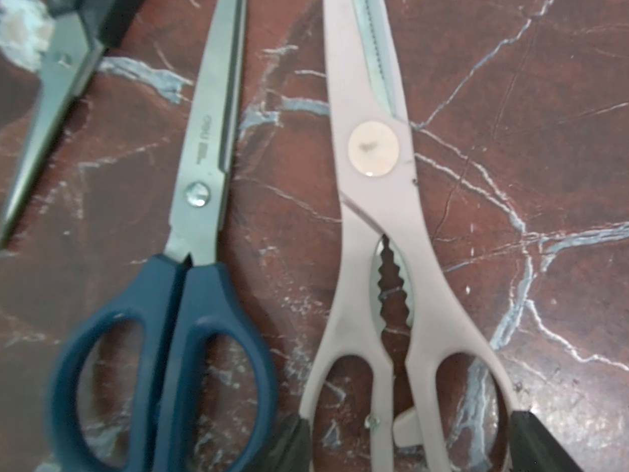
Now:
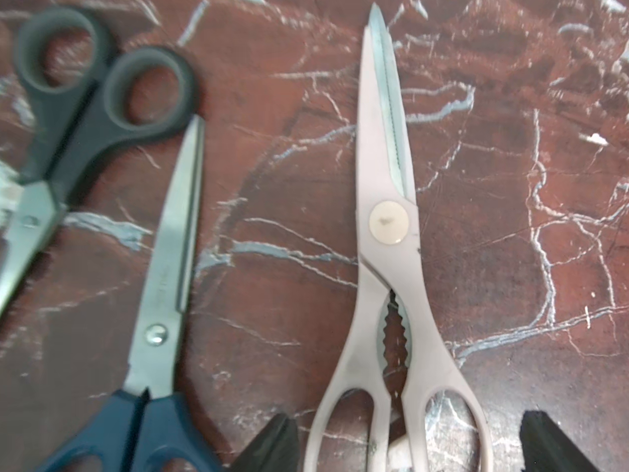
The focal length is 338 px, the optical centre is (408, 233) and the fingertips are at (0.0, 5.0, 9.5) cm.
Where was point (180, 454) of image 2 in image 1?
[225, 330]
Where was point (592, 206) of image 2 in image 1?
out of view
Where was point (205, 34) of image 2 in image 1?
out of view
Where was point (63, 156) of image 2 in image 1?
out of view
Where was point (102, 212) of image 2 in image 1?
[139, 57]
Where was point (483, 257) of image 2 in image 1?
[584, 131]
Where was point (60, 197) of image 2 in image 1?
[92, 30]
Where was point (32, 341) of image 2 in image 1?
[72, 198]
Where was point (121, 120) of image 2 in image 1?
out of view
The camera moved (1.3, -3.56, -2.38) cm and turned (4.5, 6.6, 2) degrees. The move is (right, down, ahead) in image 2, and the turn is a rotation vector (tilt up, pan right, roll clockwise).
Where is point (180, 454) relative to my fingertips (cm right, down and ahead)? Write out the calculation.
Match in image 1: (225, 330)
Lens distortion: small, but non-square pixels can throw off triangulation
Depth ≈ 12.0 cm
Right of the camera ≈ -8.1 cm
Down from the camera ≈ 7.3 cm
Offset = (right, down, depth) - fingertips = (-8.1, 7.3, 12.0) - (0.0, 5.0, 9.5) = (-8.1, 2.3, 2.5) cm
Would closing now pinch that exact spot? no
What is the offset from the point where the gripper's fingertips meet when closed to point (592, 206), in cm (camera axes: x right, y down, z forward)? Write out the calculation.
Match in image 1: out of view, so can't triangulate
Depth ≈ 16.0 cm
Right of the camera = (x - centre x) * depth / focal length = (592 - 408) * 16.0 / 338 = 8.7 cm
Down from the camera = (y - centre y) * depth / focal length = (206 - 233) * 16.0 / 338 = -1.3 cm
Offset = (right, down, depth) - fingertips = (8.7, -1.3, 16.0) - (0.0, 5.0, 9.5) = (8.7, -6.3, 6.5) cm
Would closing now pinch that exact spot? no
